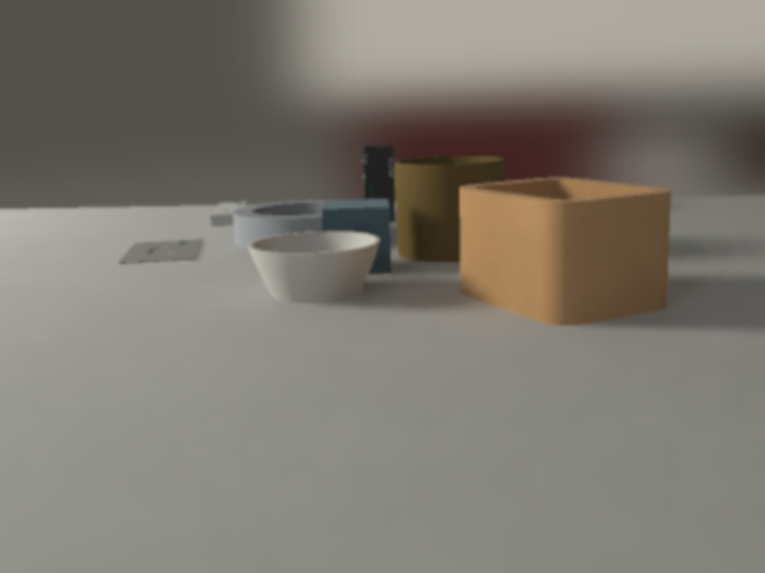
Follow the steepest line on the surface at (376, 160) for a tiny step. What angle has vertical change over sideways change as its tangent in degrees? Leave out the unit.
90
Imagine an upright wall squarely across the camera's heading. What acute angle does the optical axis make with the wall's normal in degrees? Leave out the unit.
13
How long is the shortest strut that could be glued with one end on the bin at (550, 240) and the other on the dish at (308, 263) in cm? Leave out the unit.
4.5
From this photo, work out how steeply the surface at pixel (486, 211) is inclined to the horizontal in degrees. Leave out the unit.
90
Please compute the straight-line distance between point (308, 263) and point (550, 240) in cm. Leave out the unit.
12.5
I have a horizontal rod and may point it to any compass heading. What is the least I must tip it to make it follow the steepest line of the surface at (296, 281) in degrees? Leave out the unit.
66
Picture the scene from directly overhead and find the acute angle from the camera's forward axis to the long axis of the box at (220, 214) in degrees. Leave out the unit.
5
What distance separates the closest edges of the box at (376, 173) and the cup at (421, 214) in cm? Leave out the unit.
11.5
